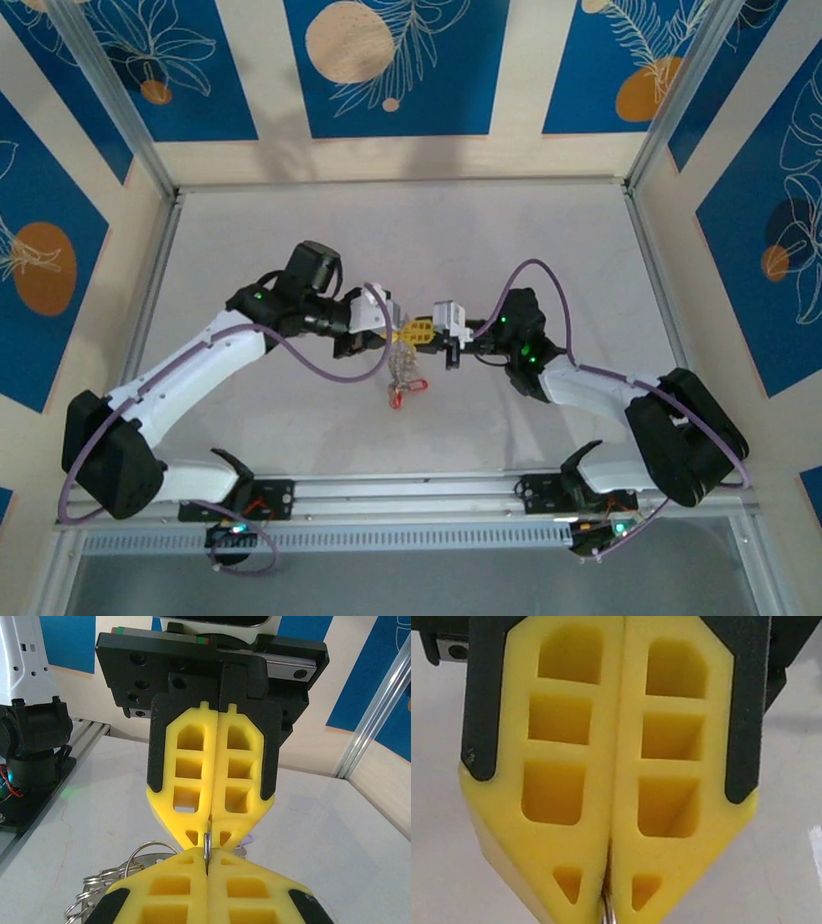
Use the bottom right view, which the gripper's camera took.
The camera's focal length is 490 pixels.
Operator: Point (x=680, y=733) or point (x=796, y=782): which one is nearer the camera?
Robot: Point (x=680, y=733) is nearer.
Operator: Tell me how far it is between point (x=796, y=782) and point (x=633, y=689). In meters, please. A rough figure will do.
Robot: roughly 0.28 metres
Operator: I want to know how far point (x=617, y=623) is from the camera. In meters, please. A rough figure will do.
Robot: Its depth is about 0.09 metres.
Operator: What's the distance from my viewpoint to point (x=633, y=689), in meters? A rough figure will do.
Robot: Roughly 0.08 metres from the viewpoint.
Operator: how far away is point (x=508, y=812) from point (x=680, y=733)
In meters, please. A rough figure will do.
Robot: Roughly 0.03 metres in a straight line.
Operator: How far apart are point (x=651, y=678) and point (x=617, y=623) in real space, point to point, in meters? A rough figure will do.
Robot: Roughly 0.01 metres.
